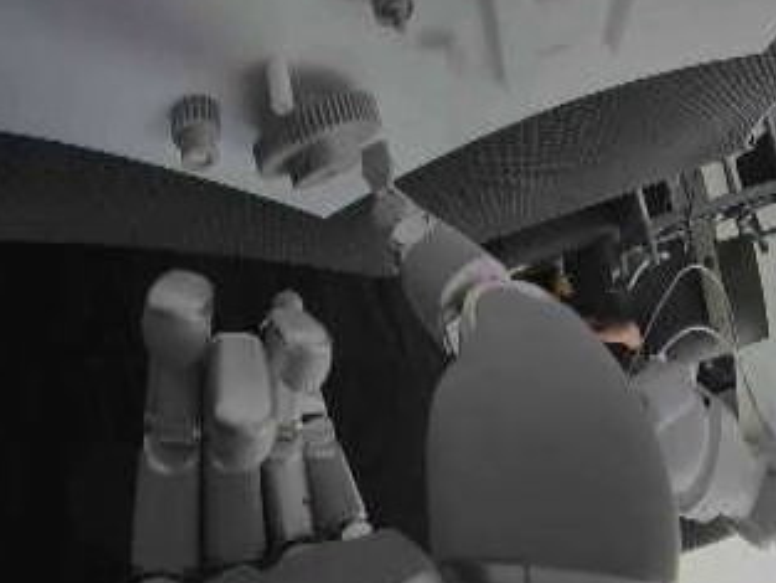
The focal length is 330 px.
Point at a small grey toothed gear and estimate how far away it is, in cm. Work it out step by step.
Position in the image: (197, 117)
Edge pixels: (195, 95), (195, 169)
Size in pixels = 169 - 95 = 74 px
Real size: about 2.5 cm
Depth = focal length * real size / size in pixels = 330 * 2.5 / 74 = 11.1 cm
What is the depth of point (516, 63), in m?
0.135
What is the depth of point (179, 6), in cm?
7.4
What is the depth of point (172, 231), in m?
0.215
